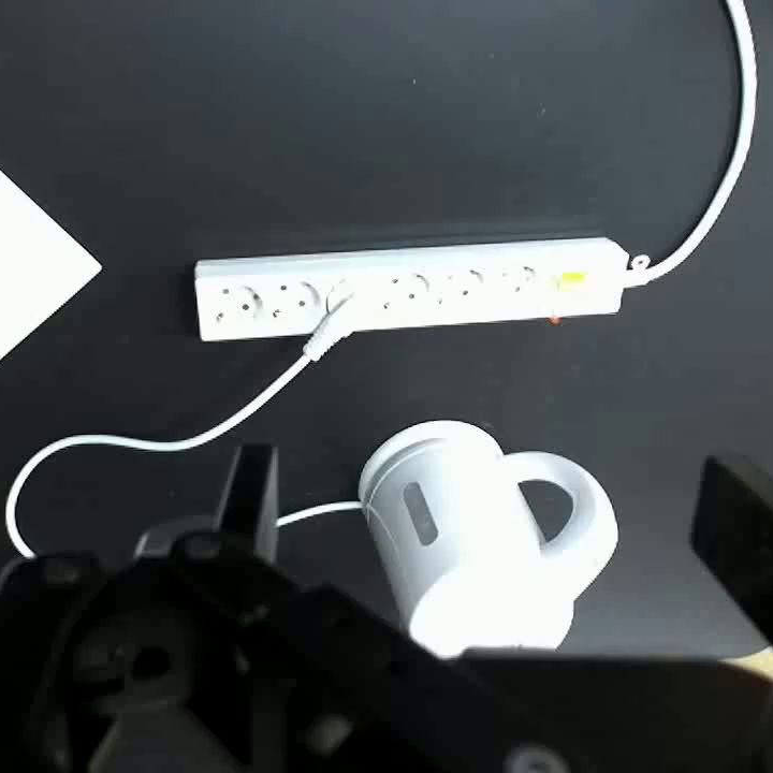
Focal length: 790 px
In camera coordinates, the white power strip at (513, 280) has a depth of 602 mm.
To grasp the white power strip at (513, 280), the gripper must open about 59 mm.
